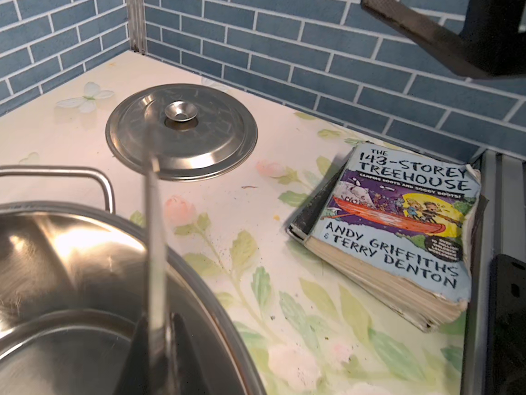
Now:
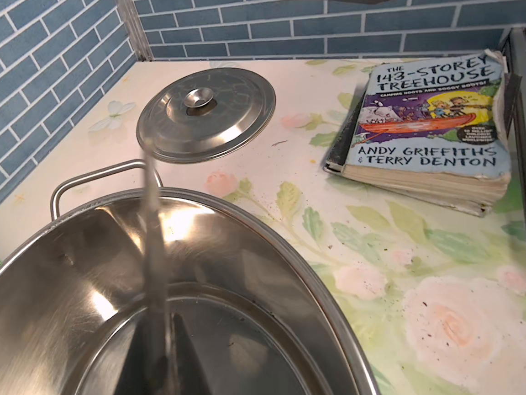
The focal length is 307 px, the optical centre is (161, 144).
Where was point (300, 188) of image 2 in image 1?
[257, 242]
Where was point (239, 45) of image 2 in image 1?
[235, 71]
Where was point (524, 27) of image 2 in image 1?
[497, 151]
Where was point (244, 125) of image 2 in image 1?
[220, 156]
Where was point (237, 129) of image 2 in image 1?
[211, 157]
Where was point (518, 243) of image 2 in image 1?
[453, 371]
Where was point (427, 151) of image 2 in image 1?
[393, 249]
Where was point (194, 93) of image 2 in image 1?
[178, 105]
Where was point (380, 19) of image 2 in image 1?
[375, 96]
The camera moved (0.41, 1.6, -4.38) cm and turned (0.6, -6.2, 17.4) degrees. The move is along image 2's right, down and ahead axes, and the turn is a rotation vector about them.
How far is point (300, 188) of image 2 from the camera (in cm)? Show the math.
Match in image 1: (257, 242)
Lens distortion: small, but non-square pixels can throw off triangulation
Estimated depth ≈ 39.8 cm
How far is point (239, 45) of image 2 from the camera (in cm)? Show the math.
Match in image 1: (235, 71)
Lens distortion: small, but non-square pixels can throw off triangulation
Estimated depth ≈ 71.3 cm
